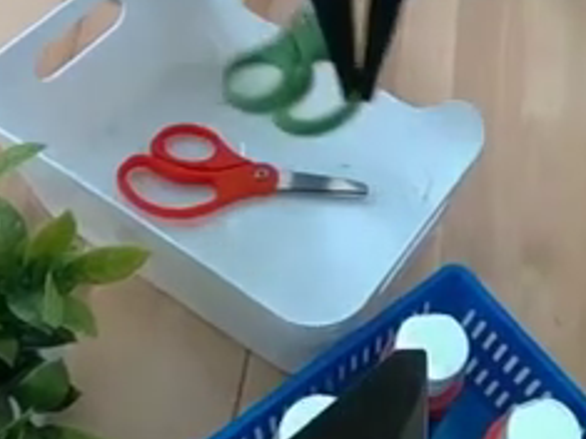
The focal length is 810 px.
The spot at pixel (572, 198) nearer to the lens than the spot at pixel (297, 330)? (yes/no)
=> no
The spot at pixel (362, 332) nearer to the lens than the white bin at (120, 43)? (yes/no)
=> yes
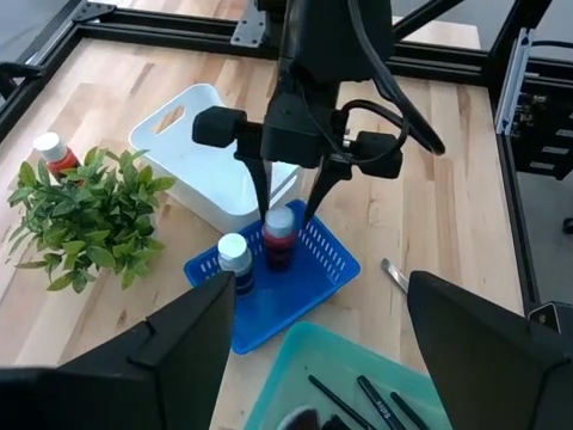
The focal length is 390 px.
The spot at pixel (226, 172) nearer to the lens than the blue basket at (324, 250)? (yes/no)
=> no
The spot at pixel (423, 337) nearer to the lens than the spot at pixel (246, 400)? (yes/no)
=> yes
